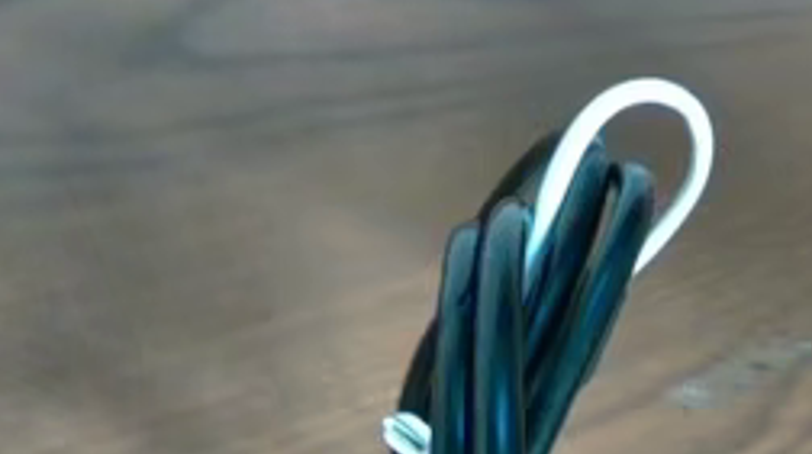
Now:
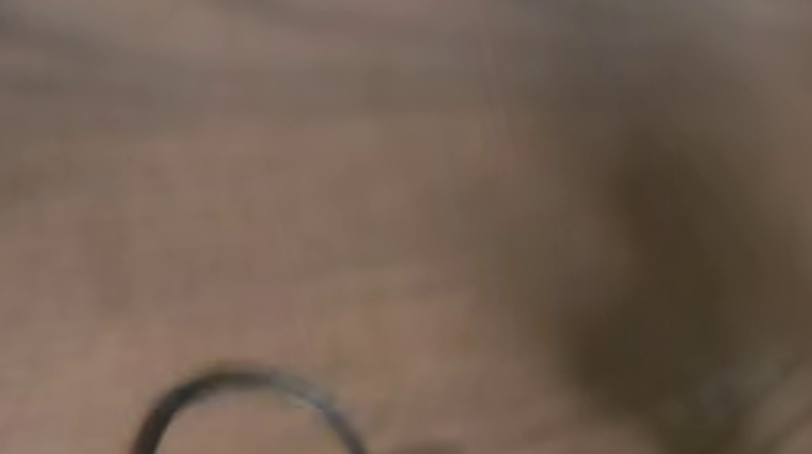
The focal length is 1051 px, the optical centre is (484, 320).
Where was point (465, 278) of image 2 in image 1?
[432, 293]
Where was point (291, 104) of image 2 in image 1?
[221, 149]
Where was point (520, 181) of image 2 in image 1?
[485, 184]
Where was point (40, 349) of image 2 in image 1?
out of view
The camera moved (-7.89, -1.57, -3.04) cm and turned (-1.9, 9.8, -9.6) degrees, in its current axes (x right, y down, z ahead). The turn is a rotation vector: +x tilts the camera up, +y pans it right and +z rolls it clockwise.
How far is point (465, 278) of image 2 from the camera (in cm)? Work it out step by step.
Same point in image 1: (432, 293)
Lens distortion: small
Without the rotation = (432, 293) rotated by (1.9, -9.8, 9.6) degrees = (257, 233)
Shift in x = 257 - 465 = -208 px
Pixels from centre = 257 - 484 = -227 px
Depth = (focal length * move right - pixels from centre * move ahead) / shift = (1051 * (-7.89) - (-227) * (-3.04)) / (-208) = (-8292.39 - 690.08) / (-208) = -8982.47 / (-208) = 43.2 cm
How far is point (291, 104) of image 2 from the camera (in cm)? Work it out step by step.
Same point in image 1: (221, 149)
Lens distortion: small
Without the rotation = (221, 149) rotated by (1.9, -9.8, 9.6) degrees = (56, 42)
Shift in x = 56 - 291 = -235 px
Pixels from centre = 56 - 484 = -428 px
Depth = (focal length * move right - pixels from centre * move ahead) / shift = (1051 * (-7.89) - (-428) * (-3.04)) / (-235) = (-8292.39 - 1301.12) / (-235) = -9593.51 / (-235) = 40.8 cm
